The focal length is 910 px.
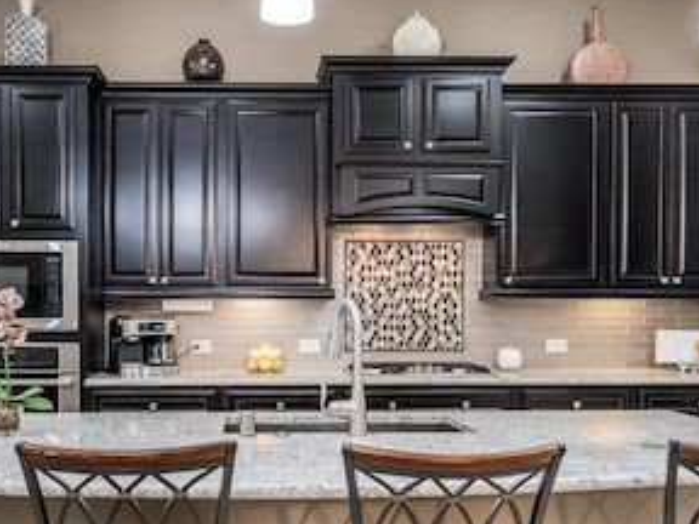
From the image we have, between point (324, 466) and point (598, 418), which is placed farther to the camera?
point (598, 418)

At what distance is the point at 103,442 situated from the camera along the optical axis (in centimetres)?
244

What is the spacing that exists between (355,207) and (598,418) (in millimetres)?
2067

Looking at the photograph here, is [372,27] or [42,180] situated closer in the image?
[42,180]

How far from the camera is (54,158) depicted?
4.49 metres

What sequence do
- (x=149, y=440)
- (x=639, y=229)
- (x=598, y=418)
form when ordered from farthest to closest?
(x=639, y=229) → (x=598, y=418) → (x=149, y=440)

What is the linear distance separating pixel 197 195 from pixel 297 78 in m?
1.01

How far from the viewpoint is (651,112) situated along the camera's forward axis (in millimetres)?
5207

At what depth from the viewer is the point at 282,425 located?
301 cm

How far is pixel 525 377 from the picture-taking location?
4.79 meters

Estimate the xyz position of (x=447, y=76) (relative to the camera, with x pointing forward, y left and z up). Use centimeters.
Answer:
(494, -50, 96)

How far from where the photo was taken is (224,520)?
1.80 meters

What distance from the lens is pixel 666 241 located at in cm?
519

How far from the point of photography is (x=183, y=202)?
481 centimetres

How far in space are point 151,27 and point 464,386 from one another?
8.91 ft

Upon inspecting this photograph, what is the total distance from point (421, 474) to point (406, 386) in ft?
9.25

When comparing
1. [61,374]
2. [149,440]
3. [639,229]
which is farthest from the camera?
[639,229]

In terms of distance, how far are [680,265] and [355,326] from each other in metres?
3.08

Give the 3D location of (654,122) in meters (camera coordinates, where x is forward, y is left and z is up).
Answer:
(5.20, -1.63, 0.74)

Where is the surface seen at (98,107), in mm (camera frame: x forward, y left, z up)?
(4733, 1325, 807)

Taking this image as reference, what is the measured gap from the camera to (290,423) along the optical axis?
3.06m

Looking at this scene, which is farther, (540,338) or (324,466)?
(540,338)

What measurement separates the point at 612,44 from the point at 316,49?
1.73 metres
